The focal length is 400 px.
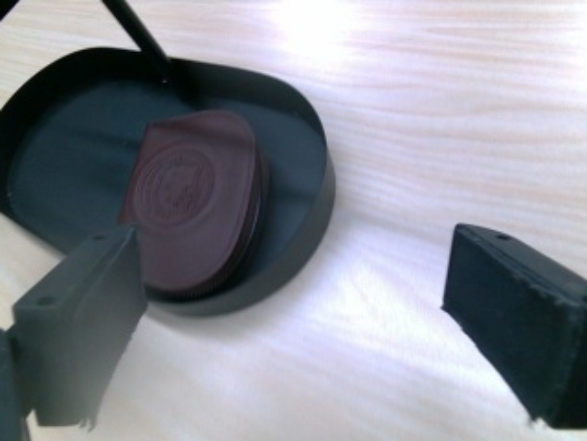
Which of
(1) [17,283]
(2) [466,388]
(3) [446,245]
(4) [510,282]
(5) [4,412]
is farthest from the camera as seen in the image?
(1) [17,283]

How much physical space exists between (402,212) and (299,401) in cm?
10.8

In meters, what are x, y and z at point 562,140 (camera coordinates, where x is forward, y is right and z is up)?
(0.212, 0.134, 0.040)

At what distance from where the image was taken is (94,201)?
10.91 inches

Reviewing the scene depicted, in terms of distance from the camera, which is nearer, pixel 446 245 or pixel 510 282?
pixel 510 282

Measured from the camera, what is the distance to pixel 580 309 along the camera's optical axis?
0.07 m

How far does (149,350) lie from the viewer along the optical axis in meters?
0.22

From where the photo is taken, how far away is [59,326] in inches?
2.42

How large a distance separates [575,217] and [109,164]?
28.7 centimetres

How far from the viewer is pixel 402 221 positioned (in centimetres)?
21.3

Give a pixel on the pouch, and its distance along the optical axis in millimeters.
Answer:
(189, 197), 219 millimeters

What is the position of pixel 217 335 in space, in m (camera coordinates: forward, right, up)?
(0.210, -0.041, -0.061)

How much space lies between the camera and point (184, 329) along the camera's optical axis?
8.51 inches

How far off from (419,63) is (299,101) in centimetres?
8.2

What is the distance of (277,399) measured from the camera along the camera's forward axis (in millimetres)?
189

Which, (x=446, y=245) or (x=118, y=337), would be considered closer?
(x=118, y=337)

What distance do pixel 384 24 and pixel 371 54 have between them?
0.03m

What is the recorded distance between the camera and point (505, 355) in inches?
3.28
